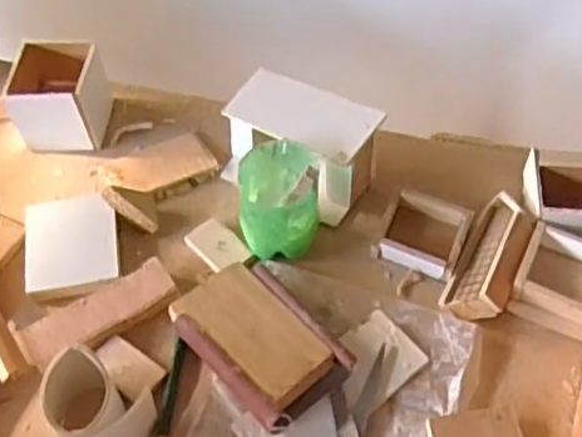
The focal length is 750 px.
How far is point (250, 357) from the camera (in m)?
0.48
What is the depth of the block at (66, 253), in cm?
54.9
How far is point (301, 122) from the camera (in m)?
0.55
